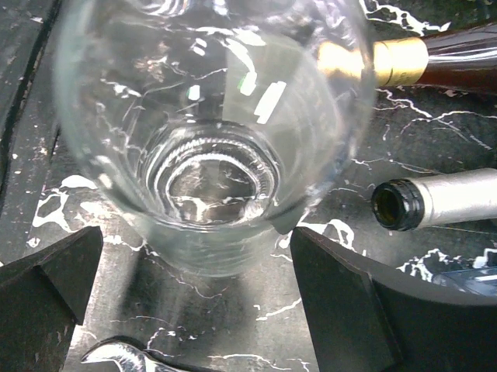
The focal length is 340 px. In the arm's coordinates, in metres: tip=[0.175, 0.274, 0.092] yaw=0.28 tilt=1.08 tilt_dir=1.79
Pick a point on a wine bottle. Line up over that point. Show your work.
Wine bottle: pixel (463, 201)
Going straight down, the gripper lands at: (182, 241)
Error right in the image ≈ 0.146 m
Error up in the image ≈ 0.016 m
Image right, in the arm's axes = (cos(yaw), sin(yaw)) = (cos(0.28), sin(0.28)) = (0.961, 0.276)
Image up, in the arm's axes = (-sin(yaw), cos(yaw)) = (-0.276, 0.961)
Move = error right × image right + error up × image up = 0.146 × (0.961, 0.276) + 0.016 × (-0.276, 0.961) = (0.136, 0.056) m
New position = tip + move = (0.175, 0.274) + (0.136, 0.056) = (0.311, 0.330) m
Distance to move = √(0.136² + 0.056²) = 0.147 m
Lined up to begin with (within 0.02 m)? 0.147 ≥ 0.02, so no
